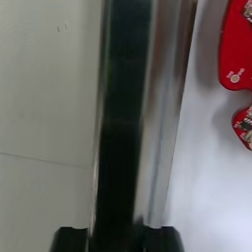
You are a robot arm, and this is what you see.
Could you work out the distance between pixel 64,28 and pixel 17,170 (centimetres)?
5.9 cm
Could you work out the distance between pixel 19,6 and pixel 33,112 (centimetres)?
3.7 cm
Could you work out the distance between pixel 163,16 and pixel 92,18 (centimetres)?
3.3 cm
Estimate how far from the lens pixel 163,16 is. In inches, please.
2.5 in
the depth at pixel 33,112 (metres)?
0.105 m
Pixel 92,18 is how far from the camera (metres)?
0.089 m
